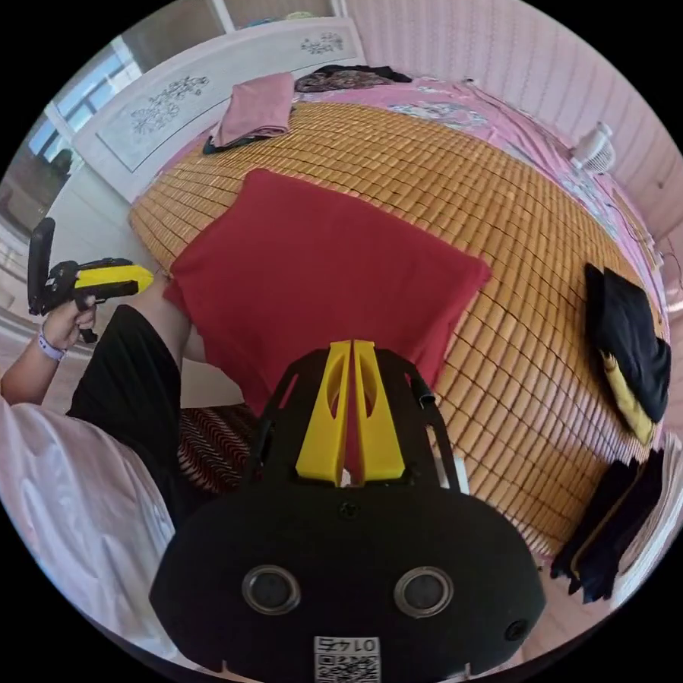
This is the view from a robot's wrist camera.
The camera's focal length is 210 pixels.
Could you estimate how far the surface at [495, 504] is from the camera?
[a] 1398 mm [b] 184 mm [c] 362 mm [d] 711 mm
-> b
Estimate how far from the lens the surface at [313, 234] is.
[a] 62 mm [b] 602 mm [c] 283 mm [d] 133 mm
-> c
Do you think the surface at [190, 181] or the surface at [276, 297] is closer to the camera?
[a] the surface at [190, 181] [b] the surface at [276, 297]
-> b
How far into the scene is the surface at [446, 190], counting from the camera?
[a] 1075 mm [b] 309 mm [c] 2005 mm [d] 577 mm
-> b
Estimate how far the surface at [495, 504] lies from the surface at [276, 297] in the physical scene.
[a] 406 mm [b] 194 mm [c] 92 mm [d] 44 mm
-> a
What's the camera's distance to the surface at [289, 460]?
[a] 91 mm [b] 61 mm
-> b
